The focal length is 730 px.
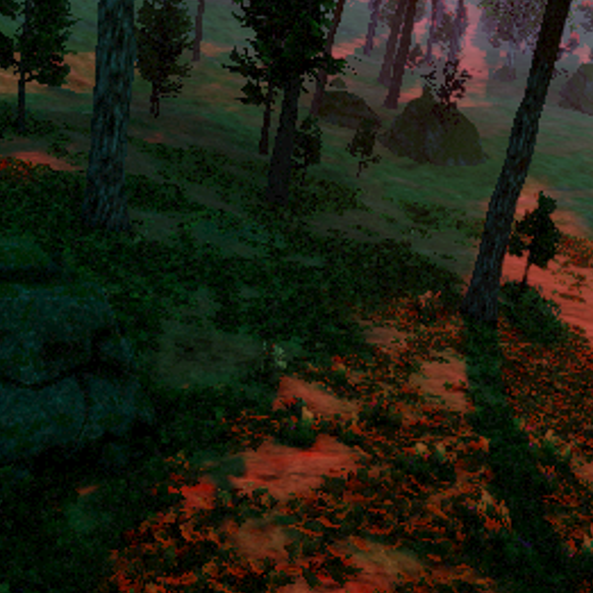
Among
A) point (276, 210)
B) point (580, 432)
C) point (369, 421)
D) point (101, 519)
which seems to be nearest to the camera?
point (101, 519)

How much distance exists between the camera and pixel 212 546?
8179 millimetres

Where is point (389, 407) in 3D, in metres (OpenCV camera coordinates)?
(1.54, 1.77, 12.71)

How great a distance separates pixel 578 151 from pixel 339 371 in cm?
5100

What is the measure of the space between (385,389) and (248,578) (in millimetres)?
7675

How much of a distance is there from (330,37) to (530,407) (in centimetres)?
4627

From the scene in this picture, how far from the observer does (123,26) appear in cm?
1982

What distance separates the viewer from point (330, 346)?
52.6 ft

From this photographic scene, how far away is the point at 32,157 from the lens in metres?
29.0

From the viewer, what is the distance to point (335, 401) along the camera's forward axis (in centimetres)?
1353

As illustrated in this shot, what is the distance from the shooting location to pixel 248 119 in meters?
51.8

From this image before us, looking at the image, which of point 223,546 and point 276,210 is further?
point 276,210

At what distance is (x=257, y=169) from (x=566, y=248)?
51.1ft

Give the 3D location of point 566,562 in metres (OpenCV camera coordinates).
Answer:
(2.95, 2.83, 8.66)

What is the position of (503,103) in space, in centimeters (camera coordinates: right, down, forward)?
(2144, -2048, 7455)

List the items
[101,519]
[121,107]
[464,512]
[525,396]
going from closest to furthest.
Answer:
[101,519] < [464,512] < [525,396] < [121,107]

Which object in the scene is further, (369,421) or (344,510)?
(369,421)

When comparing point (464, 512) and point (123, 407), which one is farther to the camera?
point (123, 407)

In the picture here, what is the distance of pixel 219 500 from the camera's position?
9.25 m

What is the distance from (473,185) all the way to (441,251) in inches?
678

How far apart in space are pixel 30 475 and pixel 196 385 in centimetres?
457

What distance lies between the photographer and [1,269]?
31.5 ft

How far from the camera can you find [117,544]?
27.0ft
